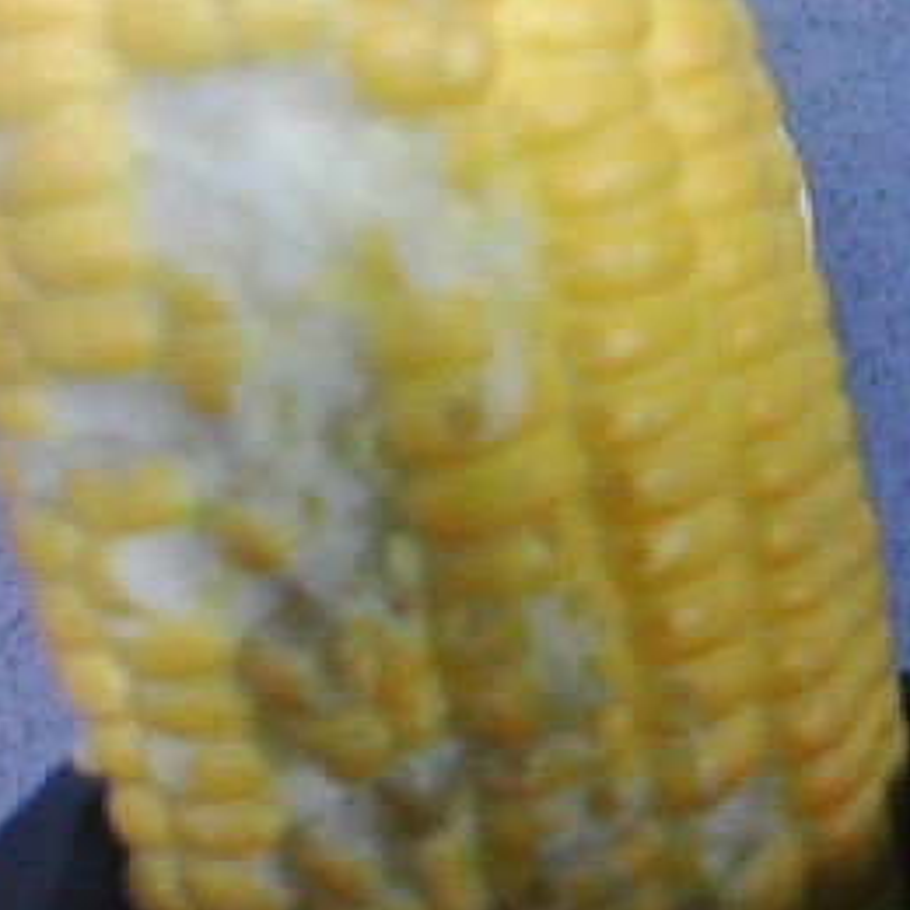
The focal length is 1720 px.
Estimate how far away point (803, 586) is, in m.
0.102
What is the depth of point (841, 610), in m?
0.104
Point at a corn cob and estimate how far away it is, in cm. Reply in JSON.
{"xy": [355, 162], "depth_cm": 8.9}
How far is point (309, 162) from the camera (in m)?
0.089
